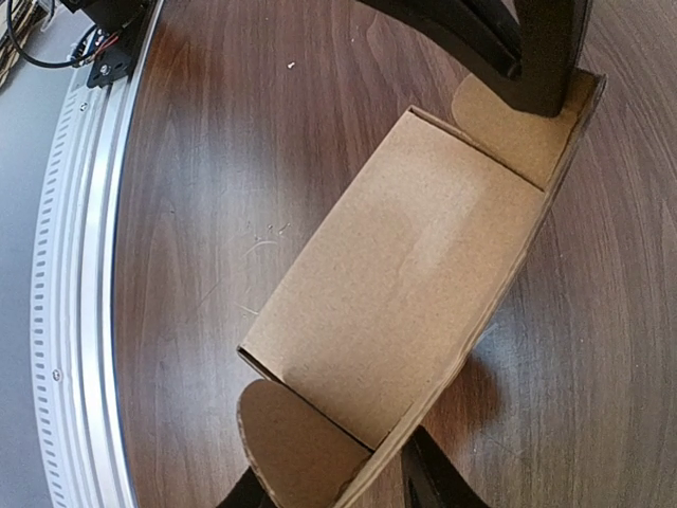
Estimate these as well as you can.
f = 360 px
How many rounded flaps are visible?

Two rounded flaps are visible.

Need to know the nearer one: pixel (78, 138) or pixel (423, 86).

pixel (423, 86)

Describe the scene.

An open brown cardboard box is tilted between black gripper parts at the top and bottom of the view. Behind it is a dark brown wood-grain surface. A silver metal rail with a row of slots runs down the left side, with a black part and some wires near its top.

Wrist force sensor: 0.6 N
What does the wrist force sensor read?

The wrist force sensor reads 0.6 N.

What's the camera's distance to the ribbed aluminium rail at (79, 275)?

approximately 25.8cm

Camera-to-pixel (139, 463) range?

approximately 21.7cm

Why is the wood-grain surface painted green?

The wood-grain surface isn't green; it's brown.

